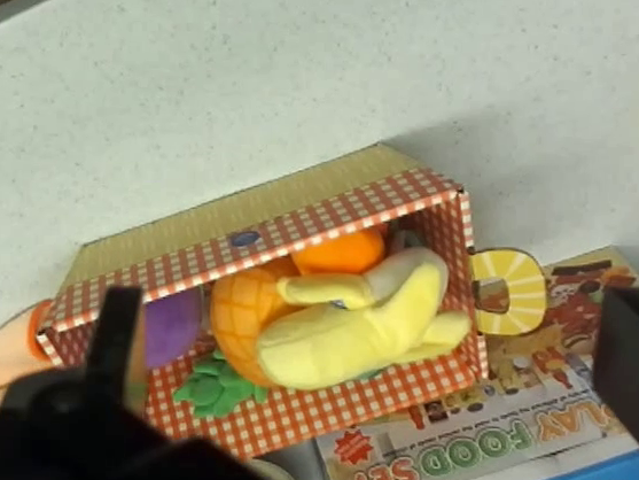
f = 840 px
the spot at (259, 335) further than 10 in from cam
yep
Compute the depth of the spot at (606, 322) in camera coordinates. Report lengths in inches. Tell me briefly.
The camera sees the spot at (606, 322) at a depth of 6.5 in.
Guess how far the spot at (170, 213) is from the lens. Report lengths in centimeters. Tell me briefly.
Along the camera's viewing axis, the spot at (170, 213) is 57.8 cm out.
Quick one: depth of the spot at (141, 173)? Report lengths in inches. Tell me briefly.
The spot at (141, 173) lies at roughly 21.7 in from the camera.
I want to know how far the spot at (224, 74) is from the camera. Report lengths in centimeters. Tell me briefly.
In camera coordinates, the spot at (224, 74) has a depth of 52.3 cm.
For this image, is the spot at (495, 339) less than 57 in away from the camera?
yep
